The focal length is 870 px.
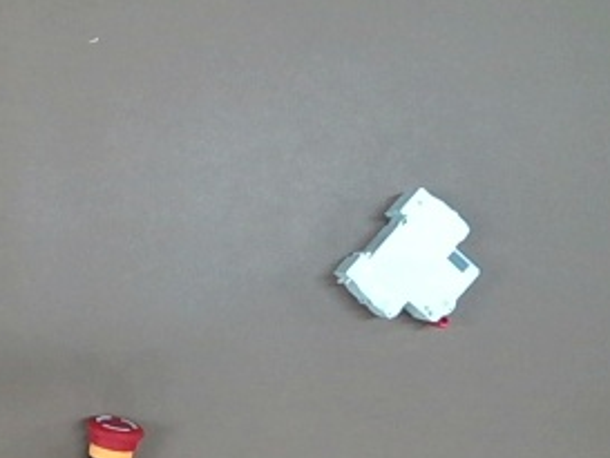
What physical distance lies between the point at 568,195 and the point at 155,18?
301mm

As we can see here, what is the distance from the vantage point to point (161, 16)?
1.898ft

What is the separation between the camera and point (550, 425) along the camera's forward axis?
0.623m

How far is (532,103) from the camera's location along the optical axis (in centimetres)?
62.6

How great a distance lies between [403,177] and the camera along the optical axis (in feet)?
1.993

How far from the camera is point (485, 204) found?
2.028 feet

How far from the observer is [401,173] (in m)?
0.607

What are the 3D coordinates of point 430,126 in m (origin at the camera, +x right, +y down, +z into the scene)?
(0.080, -0.066, 0.612)

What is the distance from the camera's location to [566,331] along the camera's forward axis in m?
0.627

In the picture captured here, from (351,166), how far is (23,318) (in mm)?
241

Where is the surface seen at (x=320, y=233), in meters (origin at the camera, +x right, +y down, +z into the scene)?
(0.009, 0.004, 0.595)

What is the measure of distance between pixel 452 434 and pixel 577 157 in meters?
0.204

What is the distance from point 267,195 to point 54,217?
142 mm

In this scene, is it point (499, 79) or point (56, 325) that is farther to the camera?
point (499, 79)

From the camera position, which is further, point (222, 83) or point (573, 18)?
point (573, 18)

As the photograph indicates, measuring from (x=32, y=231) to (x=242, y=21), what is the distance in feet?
0.639

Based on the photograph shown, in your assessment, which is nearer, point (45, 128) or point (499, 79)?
point (45, 128)

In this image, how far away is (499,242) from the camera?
61.9 cm

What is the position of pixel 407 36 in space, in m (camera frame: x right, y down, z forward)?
(0.064, -0.124, 0.611)

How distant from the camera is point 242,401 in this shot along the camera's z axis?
58.1 centimetres

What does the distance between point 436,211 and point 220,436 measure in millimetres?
204
